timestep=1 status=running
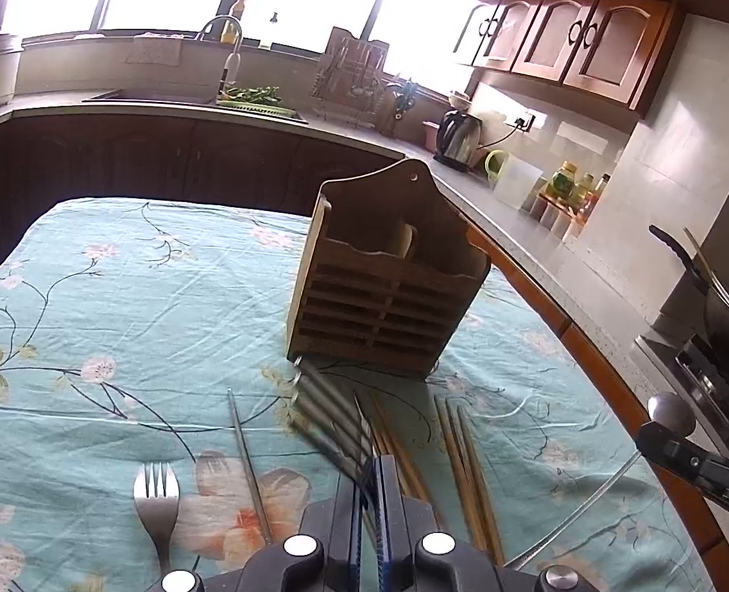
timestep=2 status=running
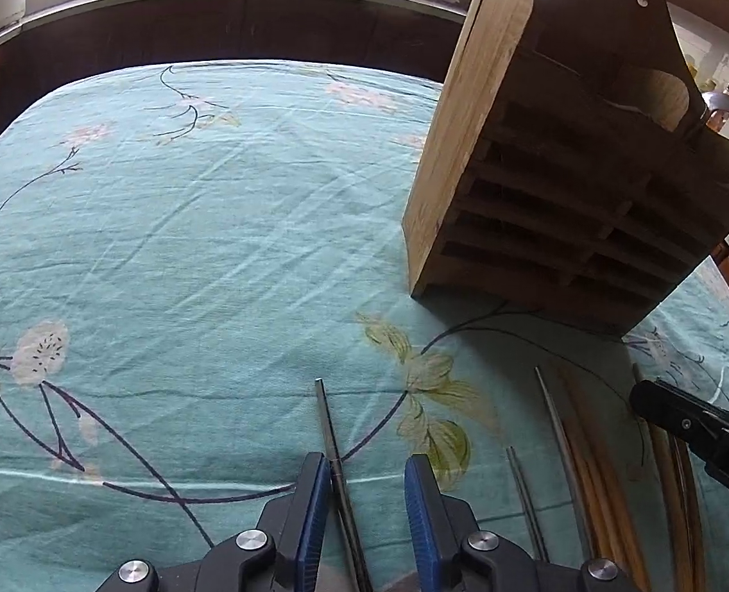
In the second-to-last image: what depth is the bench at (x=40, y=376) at approximately 10.2 inches
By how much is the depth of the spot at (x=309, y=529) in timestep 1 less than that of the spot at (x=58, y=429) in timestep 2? 1.2 inches
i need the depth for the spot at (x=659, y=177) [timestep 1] approximately 32.2 inches
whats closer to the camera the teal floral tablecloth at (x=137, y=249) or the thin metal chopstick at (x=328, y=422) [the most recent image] the thin metal chopstick
